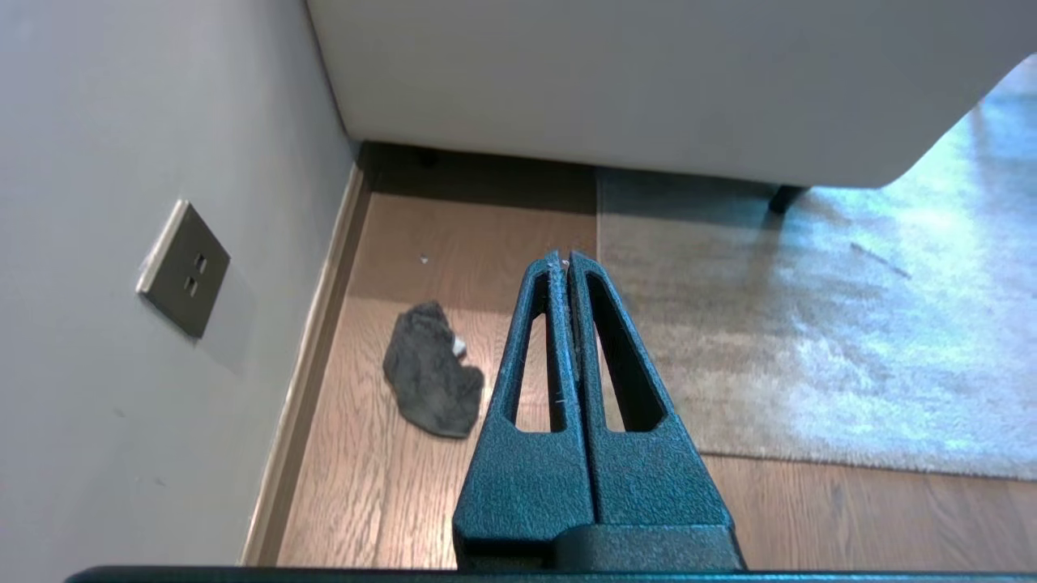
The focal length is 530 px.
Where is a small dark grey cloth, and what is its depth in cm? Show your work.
Location: (437, 385)
Endpoints: (396, 320), (467, 434)
Size in the image = √((467 - 396)² + (434 - 320)²) = 134 px
Actual size ≈ 18.7 cm
Distance = focal length · actual size / size in the image = 530 · 18.7 / 134 = 74.0 cm
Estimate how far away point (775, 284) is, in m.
0.89
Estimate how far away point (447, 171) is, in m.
0.96
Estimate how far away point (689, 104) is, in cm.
68.8
